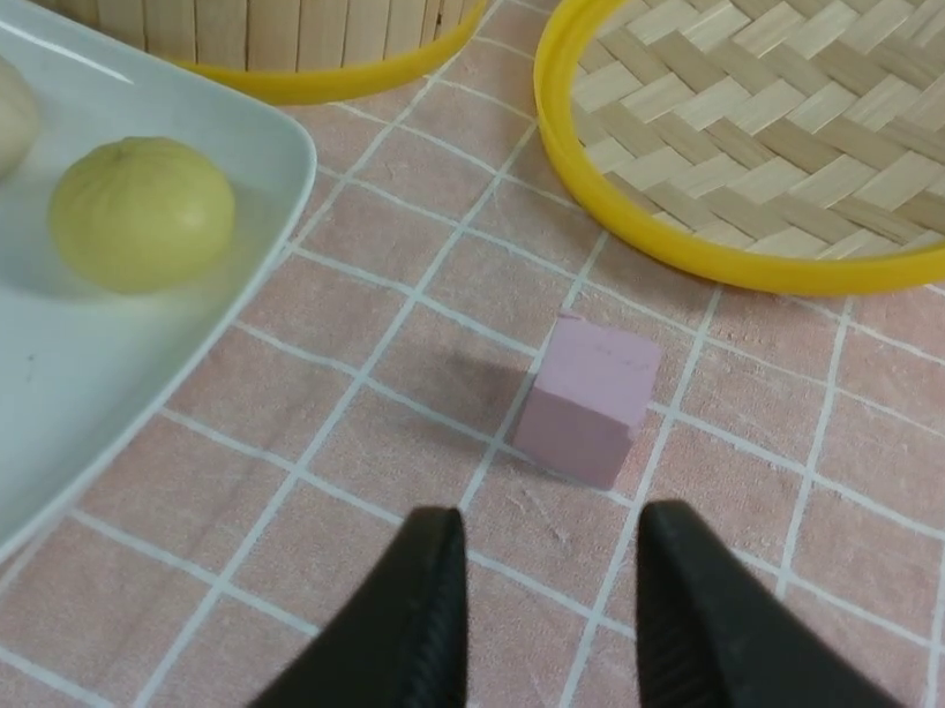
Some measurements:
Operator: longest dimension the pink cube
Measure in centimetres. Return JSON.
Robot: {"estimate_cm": 4.7}
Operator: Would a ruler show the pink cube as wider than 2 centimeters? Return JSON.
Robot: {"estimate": true}
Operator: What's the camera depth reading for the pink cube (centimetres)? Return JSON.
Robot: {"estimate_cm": 30.7}
